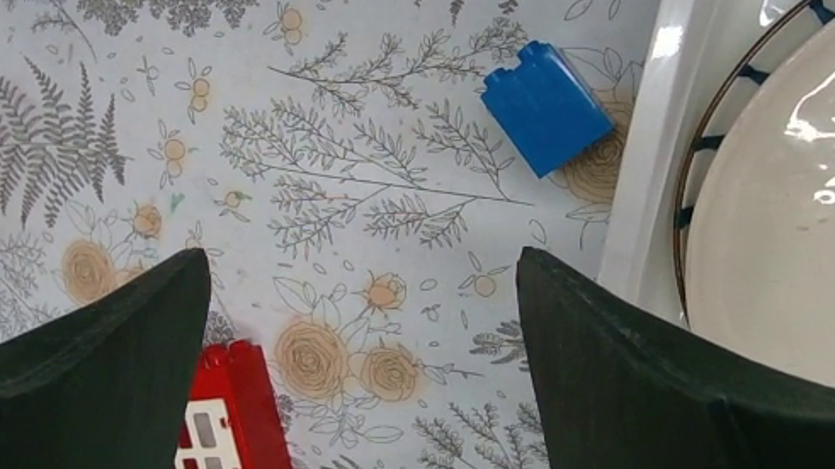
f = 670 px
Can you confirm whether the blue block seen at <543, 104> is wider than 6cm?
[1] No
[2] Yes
[1]

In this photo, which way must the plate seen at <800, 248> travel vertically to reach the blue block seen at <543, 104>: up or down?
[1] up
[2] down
[1]

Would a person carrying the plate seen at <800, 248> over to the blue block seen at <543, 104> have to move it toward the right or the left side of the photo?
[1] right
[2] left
[2]

